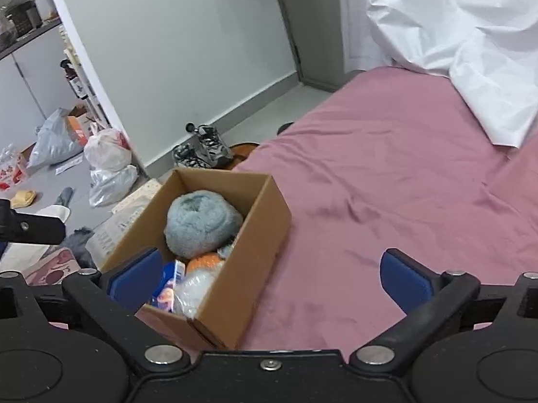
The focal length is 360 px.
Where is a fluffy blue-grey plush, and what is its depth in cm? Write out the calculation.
Location: (202, 221)
Edge pixels: (166, 243), (228, 203)
Size in pixels = sqrt((228 - 166)^2 + (243 - 203)^2) = 74 px
True size: about 9.3 cm
Depth = focal length * true size / size in pixels = 360 * 9.3 / 74 = 45.2 cm
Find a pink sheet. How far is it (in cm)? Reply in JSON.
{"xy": [393, 162], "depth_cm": 50.2}
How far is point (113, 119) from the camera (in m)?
1.43
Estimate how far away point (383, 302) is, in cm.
34.0
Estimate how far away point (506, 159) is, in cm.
43.5
